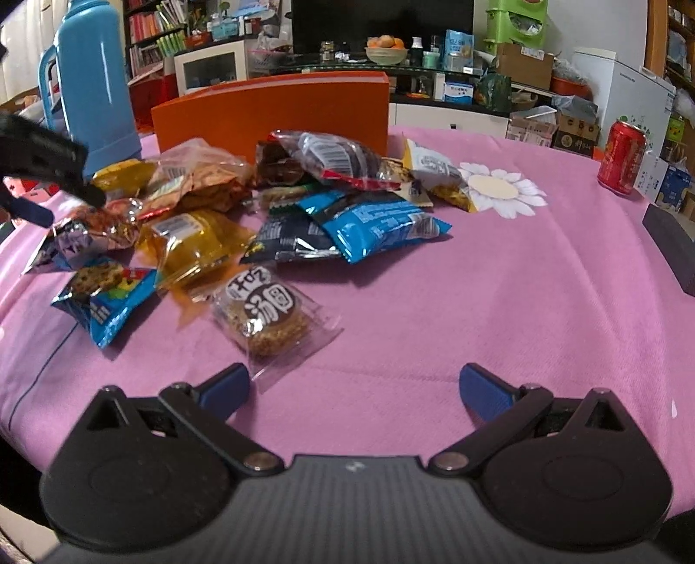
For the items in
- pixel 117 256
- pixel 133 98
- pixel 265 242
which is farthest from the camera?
pixel 133 98

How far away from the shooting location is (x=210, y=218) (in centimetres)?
19.0

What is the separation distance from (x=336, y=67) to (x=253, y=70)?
1.577 feet

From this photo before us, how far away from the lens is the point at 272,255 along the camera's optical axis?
20.0 cm

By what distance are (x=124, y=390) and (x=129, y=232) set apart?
0.498 feet

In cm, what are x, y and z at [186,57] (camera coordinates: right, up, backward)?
(-98.7, 132.1, -129.9)

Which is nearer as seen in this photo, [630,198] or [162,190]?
[162,190]

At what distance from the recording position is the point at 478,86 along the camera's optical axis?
128.8cm

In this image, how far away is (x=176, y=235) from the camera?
173mm

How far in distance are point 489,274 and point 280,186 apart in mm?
184

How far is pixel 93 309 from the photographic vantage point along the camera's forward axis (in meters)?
0.154

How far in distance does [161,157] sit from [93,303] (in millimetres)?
158

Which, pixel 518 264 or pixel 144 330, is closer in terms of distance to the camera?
pixel 144 330

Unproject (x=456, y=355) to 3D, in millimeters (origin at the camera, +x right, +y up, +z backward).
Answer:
(51, -35, -163)

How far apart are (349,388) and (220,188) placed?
0.530ft

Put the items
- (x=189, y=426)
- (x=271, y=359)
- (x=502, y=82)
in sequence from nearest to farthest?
(x=189, y=426) < (x=271, y=359) < (x=502, y=82)

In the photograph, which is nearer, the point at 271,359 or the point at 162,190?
the point at 271,359

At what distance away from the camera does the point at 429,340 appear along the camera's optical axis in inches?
6.73

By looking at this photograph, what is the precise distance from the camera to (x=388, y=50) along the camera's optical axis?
1.244 metres

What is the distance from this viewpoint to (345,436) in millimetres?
131

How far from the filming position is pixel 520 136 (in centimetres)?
134.9

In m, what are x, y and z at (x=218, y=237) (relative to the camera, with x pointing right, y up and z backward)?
(-0.087, 0.032, -0.186)

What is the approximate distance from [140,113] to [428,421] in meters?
2.145
